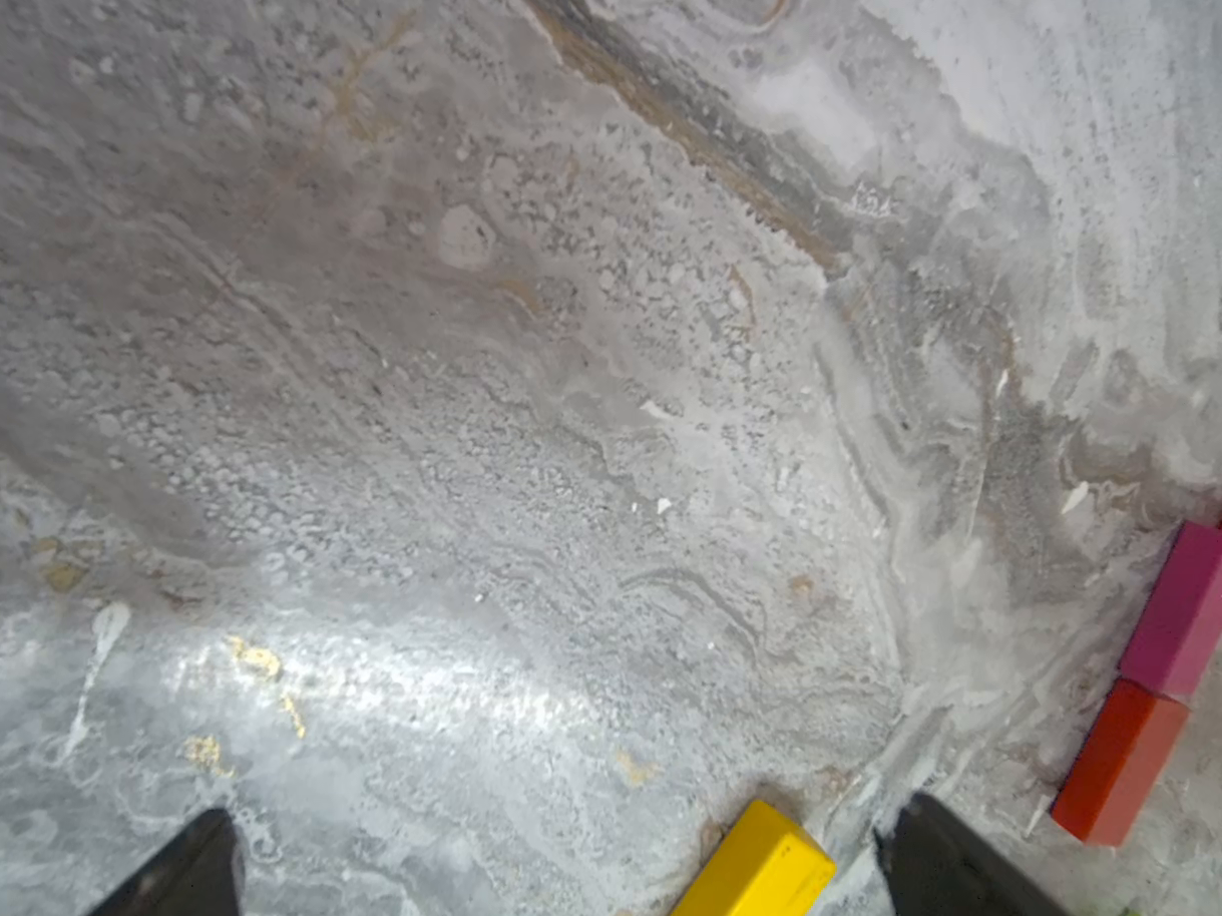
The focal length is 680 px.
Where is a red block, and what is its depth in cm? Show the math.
Location: (1136, 731)
Edge pixels: (1081, 840), (1154, 695)
Size in the image = sqrt((1154 - 1081)^2 + (840 - 695)^2) = 162 px
Real size ≈ 5.9 cm
Depth = focal length * real size / size in the image = 680 * 5.9 / 162 = 24.8 cm
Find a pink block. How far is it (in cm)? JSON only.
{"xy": [1209, 568], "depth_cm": 24.5}
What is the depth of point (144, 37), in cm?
9.5
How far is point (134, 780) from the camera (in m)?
0.12
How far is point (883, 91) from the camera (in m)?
0.15
